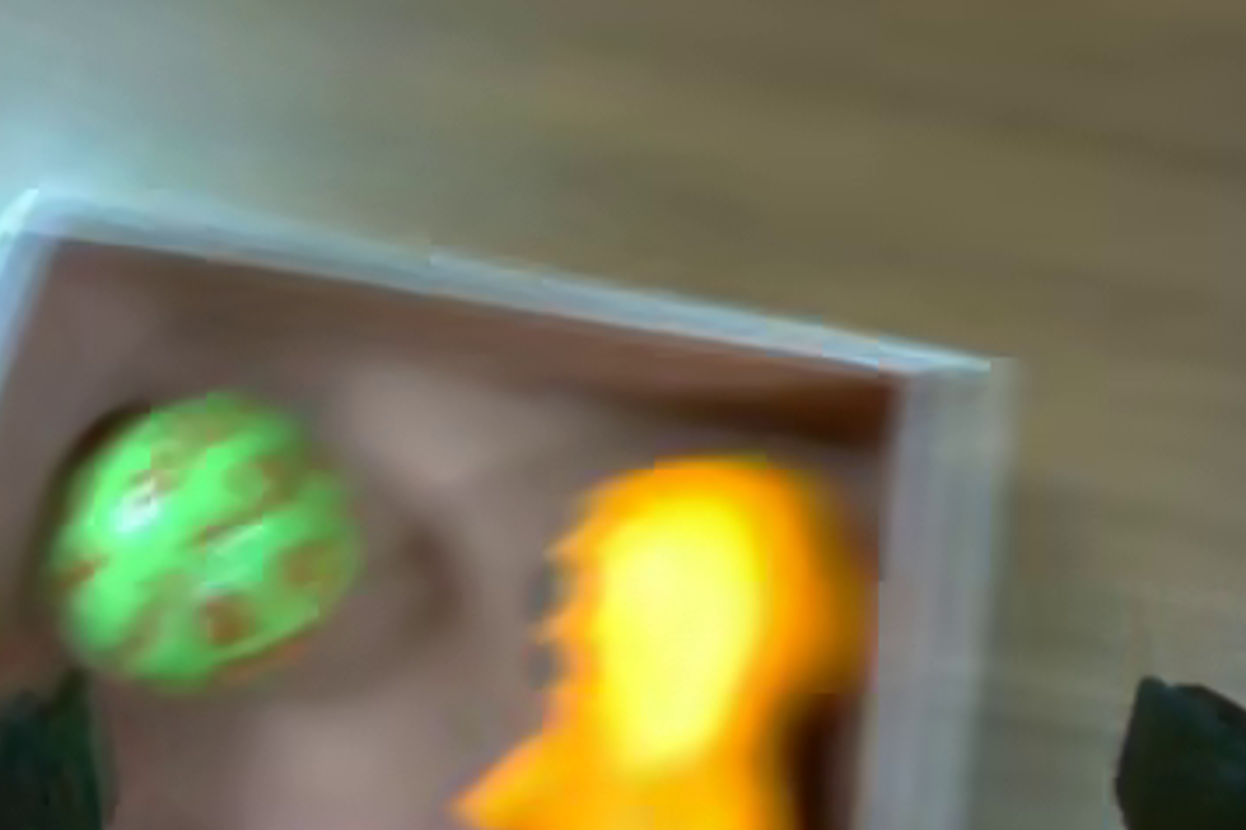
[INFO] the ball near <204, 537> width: 0.066 meters
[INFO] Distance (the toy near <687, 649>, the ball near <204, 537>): 0.104 meters
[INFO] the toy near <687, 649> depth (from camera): 0.229 meters
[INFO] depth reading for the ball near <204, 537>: 0.240 meters
